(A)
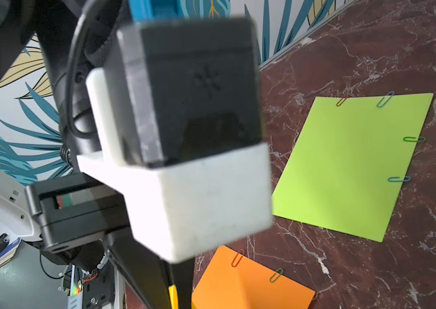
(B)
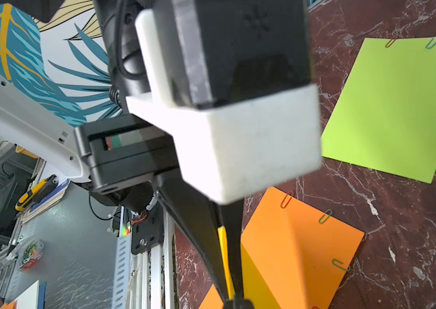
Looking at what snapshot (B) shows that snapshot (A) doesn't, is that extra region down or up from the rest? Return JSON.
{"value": "down"}

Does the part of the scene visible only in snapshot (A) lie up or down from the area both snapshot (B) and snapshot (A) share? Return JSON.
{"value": "up"}

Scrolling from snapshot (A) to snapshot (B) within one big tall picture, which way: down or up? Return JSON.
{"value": "down"}

